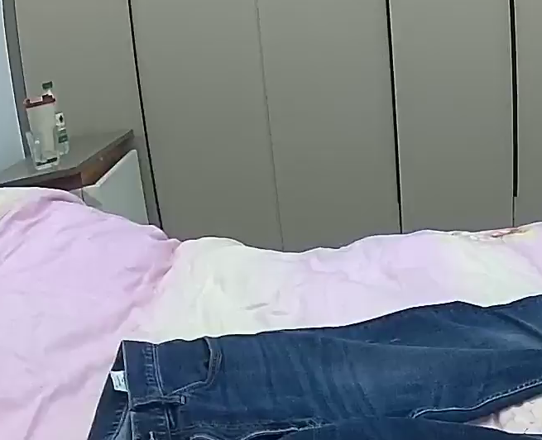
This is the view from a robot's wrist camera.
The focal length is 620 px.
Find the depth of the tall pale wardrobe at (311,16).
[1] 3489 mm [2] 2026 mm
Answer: 2
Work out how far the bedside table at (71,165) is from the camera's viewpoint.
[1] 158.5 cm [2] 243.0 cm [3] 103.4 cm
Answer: 1
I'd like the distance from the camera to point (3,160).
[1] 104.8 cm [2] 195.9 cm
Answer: 2
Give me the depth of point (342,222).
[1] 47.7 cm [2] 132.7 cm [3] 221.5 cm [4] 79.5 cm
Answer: 3
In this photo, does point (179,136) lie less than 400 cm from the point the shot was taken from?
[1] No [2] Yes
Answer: 2
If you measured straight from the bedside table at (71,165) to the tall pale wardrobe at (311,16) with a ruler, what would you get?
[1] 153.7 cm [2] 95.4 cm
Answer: 2
